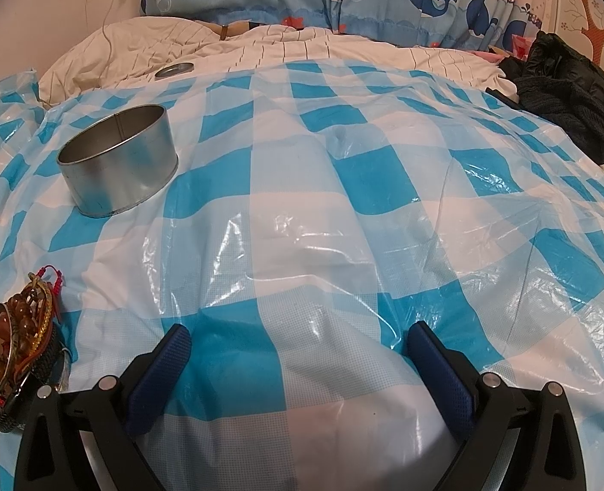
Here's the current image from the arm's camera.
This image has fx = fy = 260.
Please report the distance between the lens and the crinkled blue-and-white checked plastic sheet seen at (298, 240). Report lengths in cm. 12
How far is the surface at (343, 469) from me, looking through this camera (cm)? 6
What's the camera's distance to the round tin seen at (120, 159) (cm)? 13
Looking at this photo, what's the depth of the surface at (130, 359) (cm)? 9
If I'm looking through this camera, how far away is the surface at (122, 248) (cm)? 13
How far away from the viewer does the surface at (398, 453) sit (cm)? 6
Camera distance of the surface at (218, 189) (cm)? 14
